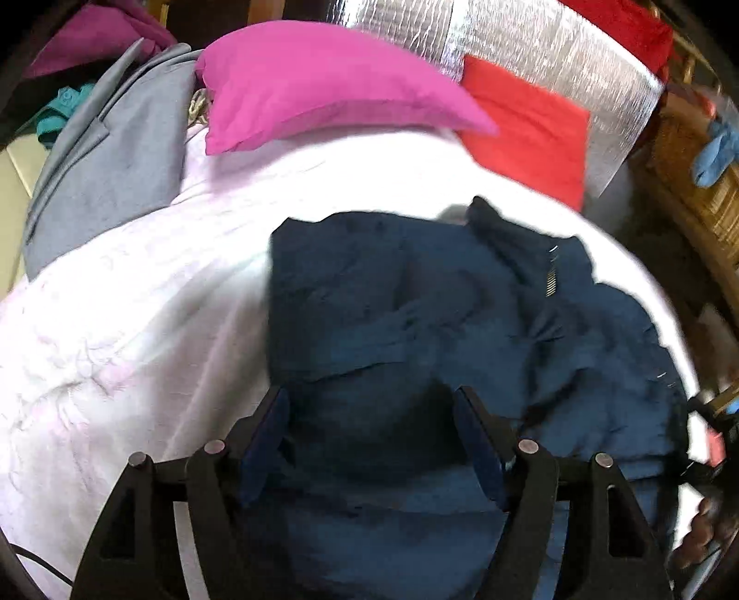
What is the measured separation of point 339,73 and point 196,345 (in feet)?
0.967

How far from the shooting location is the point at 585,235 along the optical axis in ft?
1.426

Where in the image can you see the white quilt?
(116, 323)

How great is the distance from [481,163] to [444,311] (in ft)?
1.592

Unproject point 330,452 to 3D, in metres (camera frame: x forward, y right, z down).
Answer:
(0.127, -0.019, 0.067)

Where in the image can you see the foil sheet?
[545, 60]

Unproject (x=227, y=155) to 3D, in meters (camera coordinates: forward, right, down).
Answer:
(0.314, -0.197, -0.224)

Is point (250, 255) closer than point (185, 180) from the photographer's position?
Yes

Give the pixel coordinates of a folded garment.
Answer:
[111, 171]

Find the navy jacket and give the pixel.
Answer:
(416, 323)

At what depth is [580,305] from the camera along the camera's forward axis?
227 millimetres

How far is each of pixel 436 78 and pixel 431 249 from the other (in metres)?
0.283

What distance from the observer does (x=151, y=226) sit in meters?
0.241

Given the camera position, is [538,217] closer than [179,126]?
No

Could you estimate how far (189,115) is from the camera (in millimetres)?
271

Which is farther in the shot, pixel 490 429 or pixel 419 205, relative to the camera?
pixel 419 205

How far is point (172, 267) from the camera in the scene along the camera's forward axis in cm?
20.7

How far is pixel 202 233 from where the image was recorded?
24.1 cm

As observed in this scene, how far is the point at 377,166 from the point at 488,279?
8.63 inches

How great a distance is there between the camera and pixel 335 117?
0.858 ft

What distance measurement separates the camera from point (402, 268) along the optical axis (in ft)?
0.679
